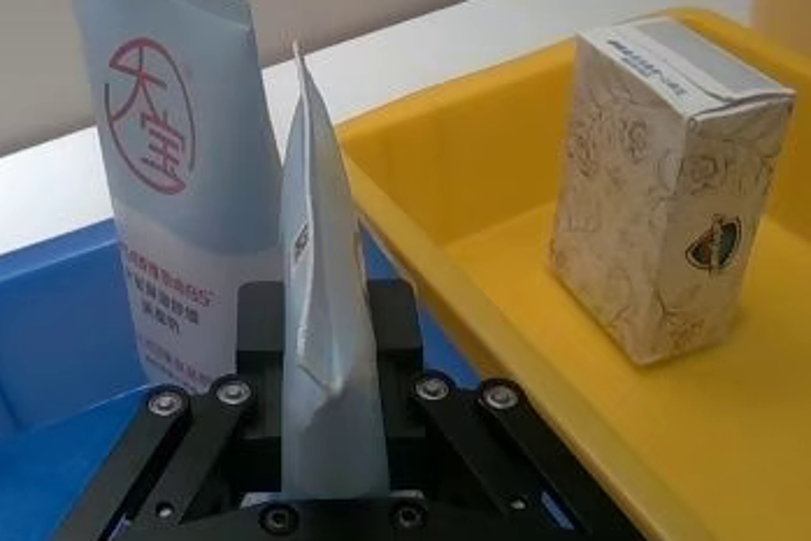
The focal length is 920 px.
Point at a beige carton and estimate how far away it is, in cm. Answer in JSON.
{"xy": [675, 119], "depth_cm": 25.7}
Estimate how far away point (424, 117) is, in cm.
33.9
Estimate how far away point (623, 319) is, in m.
0.307
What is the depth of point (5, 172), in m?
0.476
